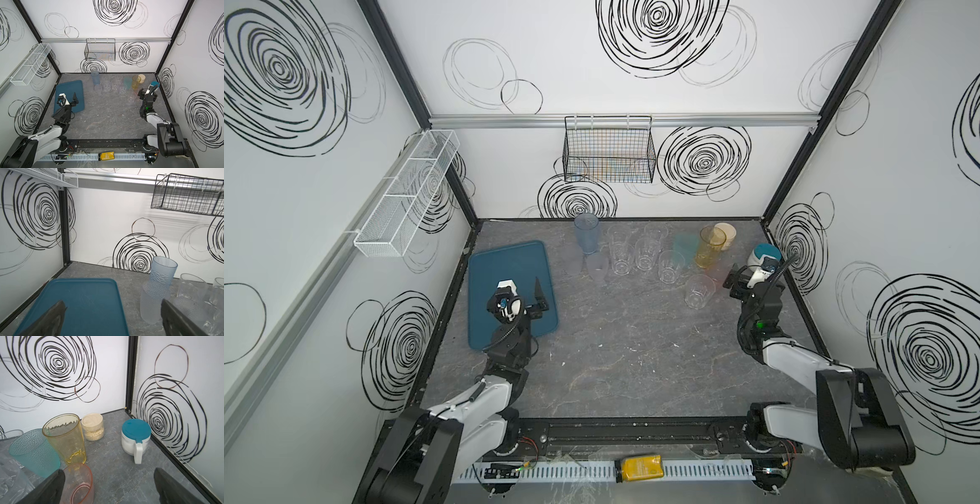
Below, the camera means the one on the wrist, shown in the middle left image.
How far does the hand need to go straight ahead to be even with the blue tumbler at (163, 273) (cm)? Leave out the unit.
21.0
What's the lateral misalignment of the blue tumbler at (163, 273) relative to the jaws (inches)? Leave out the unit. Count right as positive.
6.9
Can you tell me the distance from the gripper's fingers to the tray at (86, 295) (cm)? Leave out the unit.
32.2
